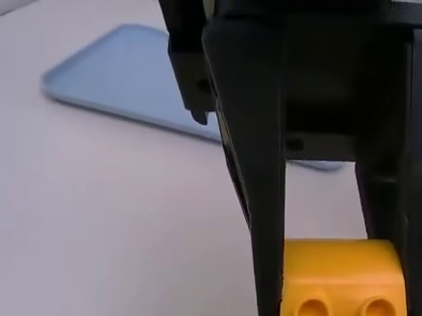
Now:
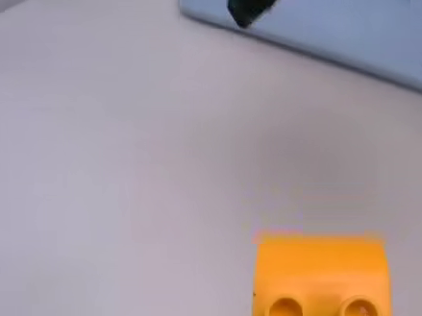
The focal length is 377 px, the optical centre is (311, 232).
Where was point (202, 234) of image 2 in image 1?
out of view
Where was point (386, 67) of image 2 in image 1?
hidden
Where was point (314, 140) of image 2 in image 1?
[193, 223]
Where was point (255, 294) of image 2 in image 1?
moved
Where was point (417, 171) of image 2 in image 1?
hidden
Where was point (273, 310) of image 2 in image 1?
moved
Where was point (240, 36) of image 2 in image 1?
[113, 117]
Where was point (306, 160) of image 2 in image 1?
[184, 245]
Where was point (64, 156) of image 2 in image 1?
out of view
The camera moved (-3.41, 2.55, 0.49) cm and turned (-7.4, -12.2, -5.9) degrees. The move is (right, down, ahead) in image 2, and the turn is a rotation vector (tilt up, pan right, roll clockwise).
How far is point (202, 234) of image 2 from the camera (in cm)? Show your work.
Same point in image 1: out of view, so can't triangulate
Depth ≈ 28.3 cm
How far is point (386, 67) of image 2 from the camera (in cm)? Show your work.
Same point in image 1: hidden, so can't triangulate
Depth ≈ 44.7 cm
